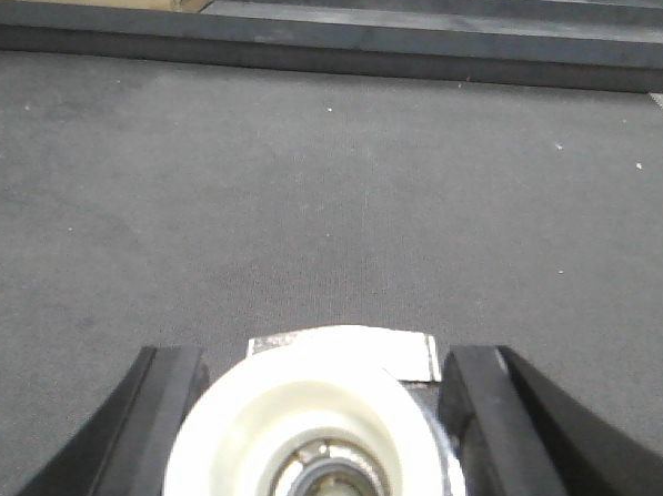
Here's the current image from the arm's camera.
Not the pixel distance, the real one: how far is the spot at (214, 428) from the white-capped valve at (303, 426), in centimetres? approx. 2.0 cm
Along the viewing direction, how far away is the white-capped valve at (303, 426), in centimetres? approx. 10.5 cm
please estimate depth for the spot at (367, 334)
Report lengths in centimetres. approx. 16.6 cm
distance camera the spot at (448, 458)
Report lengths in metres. approx. 0.094 m
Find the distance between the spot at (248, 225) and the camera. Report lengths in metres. approx. 0.540 m
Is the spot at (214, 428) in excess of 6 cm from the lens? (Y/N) Y
